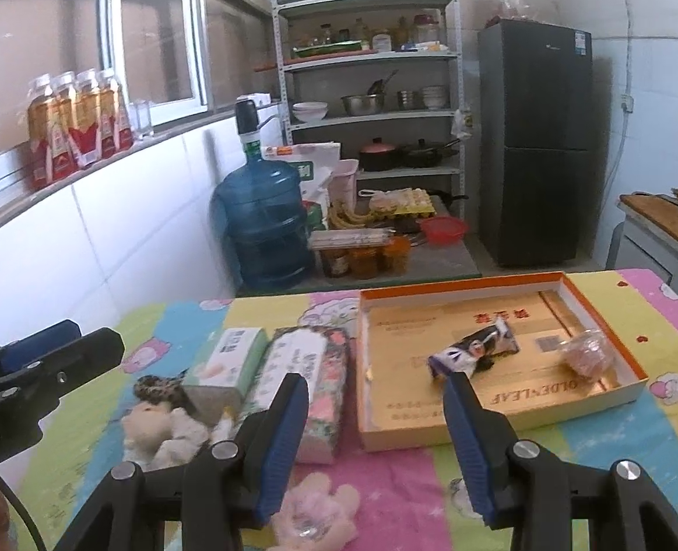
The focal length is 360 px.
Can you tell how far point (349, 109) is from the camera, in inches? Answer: Seen from the camera, point (349, 109) lies at a depth of 76.9 inches.
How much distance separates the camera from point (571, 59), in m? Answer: The distance from the camera to point (571, 59) is 1.341 metres.
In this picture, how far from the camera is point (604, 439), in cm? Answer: The camera sees point (604, 439) at a depth of 24.3 centimetres.
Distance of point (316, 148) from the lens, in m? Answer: In this image, the depth of point (316, 148) is roughly 1.367 metres.
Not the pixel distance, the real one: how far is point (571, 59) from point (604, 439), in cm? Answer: The distance of point (571, 59) from point (604, 439) is about 196.6 centimetres.
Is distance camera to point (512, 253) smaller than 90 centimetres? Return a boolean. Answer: False
